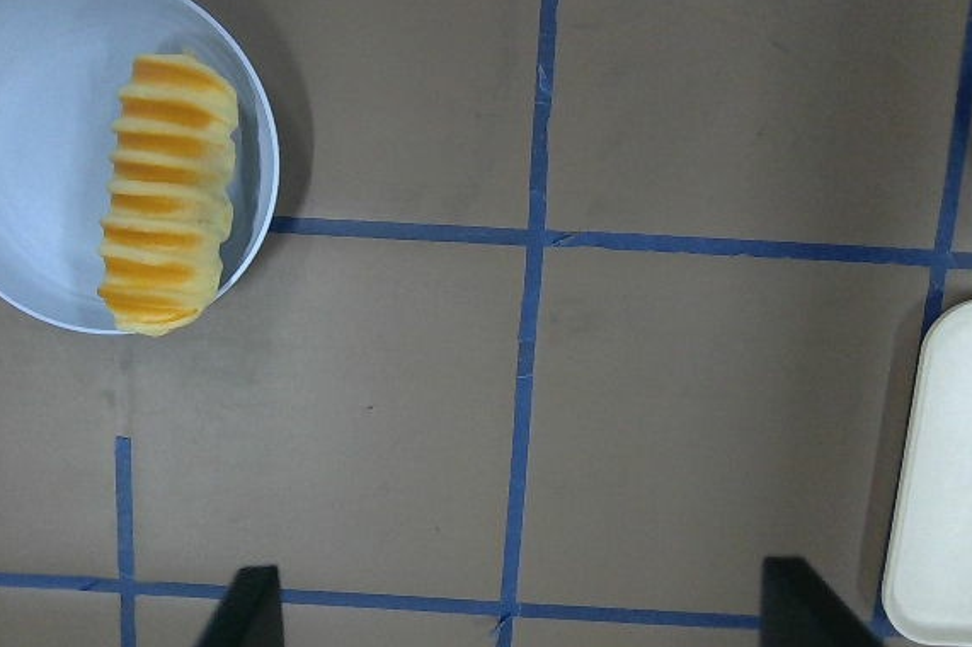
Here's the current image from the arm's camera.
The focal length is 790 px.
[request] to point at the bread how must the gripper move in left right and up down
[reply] Left 16.4 cm, up 7.2 cm
